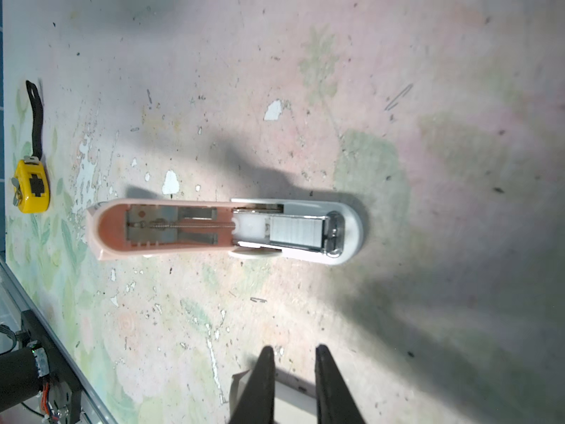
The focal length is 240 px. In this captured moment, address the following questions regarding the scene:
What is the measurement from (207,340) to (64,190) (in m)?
0.27

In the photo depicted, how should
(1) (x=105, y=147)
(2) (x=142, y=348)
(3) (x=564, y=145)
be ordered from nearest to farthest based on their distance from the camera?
(3) (x=564, y=145) < (2) (x=142, y=348) < (1) (x=105, y=147)

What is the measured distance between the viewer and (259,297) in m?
0.14

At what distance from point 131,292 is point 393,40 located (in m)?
0.26

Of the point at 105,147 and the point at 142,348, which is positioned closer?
the point at 142,348

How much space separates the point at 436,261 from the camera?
0.09 m

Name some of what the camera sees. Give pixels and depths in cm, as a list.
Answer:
- opened stapler [226, 228]: 11.8 cm
- staples [297, 228]: 10.8 cm

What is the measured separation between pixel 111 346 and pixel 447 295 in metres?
0.30

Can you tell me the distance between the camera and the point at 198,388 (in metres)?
0.18

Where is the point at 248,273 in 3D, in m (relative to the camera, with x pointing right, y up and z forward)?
(-0.020, -0.036, 0.146)

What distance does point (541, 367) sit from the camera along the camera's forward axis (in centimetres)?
7.7

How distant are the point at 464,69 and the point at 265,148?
0.09 m

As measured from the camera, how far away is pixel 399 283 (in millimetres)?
101

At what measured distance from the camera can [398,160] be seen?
0.10 metres

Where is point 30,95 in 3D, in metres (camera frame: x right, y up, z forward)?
(-0.317, 0.137, 0.320)

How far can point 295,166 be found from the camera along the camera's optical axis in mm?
127

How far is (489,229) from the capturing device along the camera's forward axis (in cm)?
8.4

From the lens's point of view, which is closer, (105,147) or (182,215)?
(182,215)
